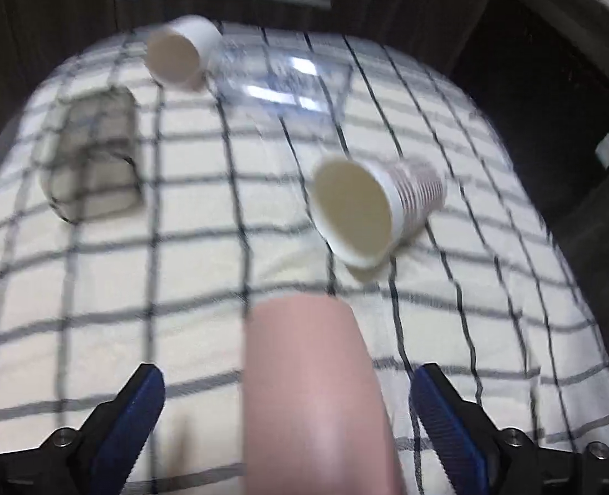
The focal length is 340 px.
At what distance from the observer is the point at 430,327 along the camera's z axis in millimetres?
231

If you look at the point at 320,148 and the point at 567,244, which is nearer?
the point at 320,148

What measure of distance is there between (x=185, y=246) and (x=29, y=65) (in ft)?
3.773

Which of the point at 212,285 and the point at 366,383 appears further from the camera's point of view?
the point at 212,285

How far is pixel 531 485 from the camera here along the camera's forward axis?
0.048 metres

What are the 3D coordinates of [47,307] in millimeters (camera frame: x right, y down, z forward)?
(-167, 36, 175)

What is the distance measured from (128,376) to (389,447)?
0.145m

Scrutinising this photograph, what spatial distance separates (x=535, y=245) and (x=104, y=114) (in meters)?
0.417

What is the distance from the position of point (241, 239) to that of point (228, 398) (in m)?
0.108

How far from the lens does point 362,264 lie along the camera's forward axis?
0.754 ft

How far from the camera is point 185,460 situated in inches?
5.95

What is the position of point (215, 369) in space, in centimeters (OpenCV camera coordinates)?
(-5.1, 7.0, 18.3)

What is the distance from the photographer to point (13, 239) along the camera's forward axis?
0.191 m

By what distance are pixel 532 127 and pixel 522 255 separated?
1.640ft

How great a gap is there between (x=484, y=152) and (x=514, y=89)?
18.31 inches

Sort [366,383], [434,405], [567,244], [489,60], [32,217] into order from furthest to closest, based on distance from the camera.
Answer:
[489,60] > [567,244] > [32,217] > [366,383] > [434,405]

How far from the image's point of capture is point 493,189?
0.340 meters

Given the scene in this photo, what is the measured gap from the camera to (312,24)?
817 mm

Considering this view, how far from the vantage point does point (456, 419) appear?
0.257 ft

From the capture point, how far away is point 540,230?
327 mm

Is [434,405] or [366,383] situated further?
[366,383]

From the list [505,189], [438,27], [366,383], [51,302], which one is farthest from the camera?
[438,27]

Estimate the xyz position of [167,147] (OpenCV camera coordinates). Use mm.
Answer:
(-116, -87, 269)
